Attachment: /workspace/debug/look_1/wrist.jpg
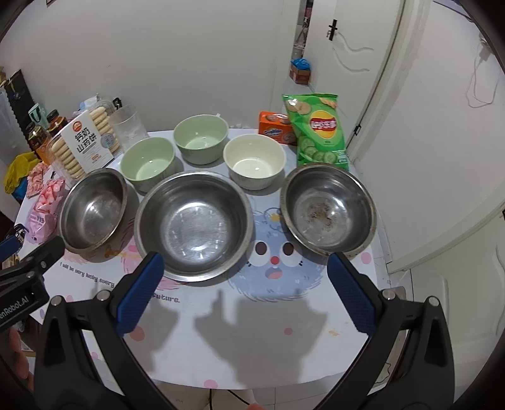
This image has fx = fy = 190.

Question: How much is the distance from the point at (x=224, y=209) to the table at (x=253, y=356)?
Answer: Looks like 25.2 centimeters.

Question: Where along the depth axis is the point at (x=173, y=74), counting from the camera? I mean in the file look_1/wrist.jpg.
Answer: Estimated at 62.7 centimeters.

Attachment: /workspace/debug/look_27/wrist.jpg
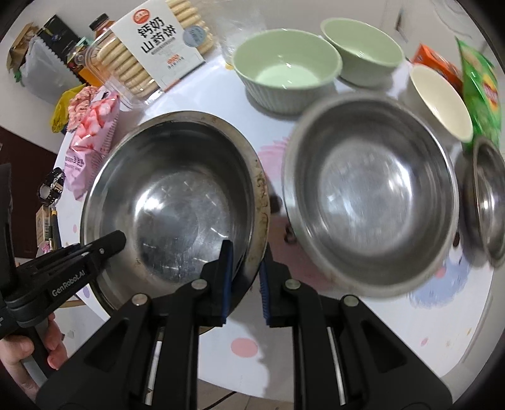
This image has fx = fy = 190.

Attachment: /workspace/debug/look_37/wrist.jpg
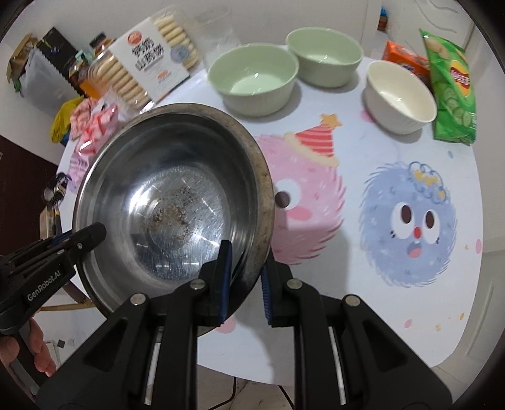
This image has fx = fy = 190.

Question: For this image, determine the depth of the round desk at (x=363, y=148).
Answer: Estimated at 21.0 centimeters.

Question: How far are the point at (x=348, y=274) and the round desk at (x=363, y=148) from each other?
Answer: I'd say 15.6 centimeters.

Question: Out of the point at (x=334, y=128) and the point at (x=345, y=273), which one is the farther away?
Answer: That's the point at (x=334, y=128).

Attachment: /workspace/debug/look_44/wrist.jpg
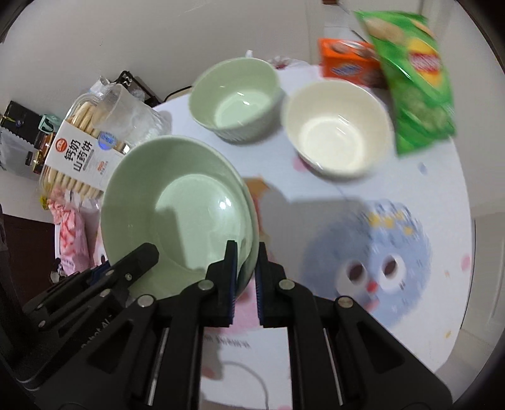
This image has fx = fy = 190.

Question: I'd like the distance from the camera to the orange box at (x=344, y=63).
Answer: It's about 18.6 centimeters away.

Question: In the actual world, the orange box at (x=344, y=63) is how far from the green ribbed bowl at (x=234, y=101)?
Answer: It comes to 17.4 centimeters.

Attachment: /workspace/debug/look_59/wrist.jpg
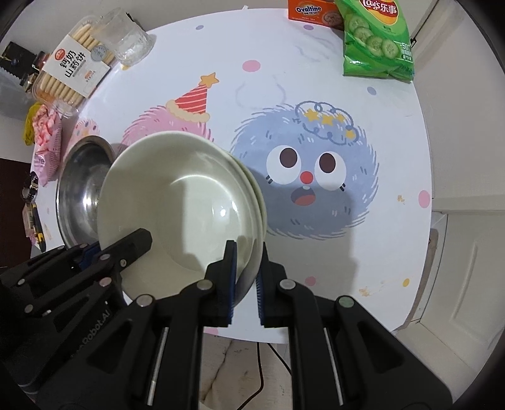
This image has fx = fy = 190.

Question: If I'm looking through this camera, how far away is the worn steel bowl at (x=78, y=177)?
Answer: Roughly 23.8 centimeters from the viewpoint.

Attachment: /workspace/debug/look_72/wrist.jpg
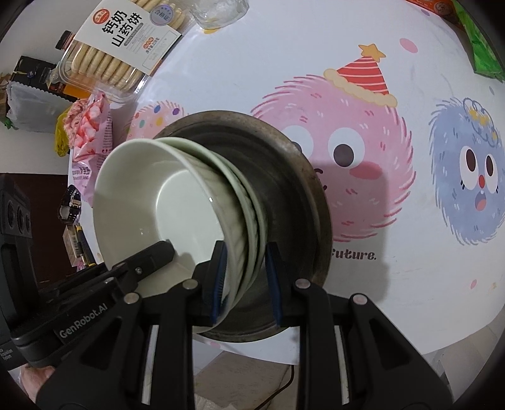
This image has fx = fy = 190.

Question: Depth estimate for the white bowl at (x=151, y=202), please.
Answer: About 14.2 centimeters.

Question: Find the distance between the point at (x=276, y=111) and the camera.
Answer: I'd estimate 16.8 centimeters.

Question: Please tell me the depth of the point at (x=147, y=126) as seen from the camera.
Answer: It's about 23.2 centimeters away.

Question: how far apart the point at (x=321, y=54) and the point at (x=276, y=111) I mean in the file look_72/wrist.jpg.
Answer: That's roughly 8.5 centimeters.

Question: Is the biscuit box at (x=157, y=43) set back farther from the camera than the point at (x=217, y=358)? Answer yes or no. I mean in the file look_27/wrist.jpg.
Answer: Yes.

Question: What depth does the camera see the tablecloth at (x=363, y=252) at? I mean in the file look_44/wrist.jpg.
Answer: Roughly 18.3 centimeters from the viewpoint.

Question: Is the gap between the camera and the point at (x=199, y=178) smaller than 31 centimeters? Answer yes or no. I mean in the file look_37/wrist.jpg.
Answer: Yes.

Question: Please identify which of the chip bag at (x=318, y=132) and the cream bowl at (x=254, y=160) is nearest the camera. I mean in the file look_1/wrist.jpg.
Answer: Looks like the chip bag.

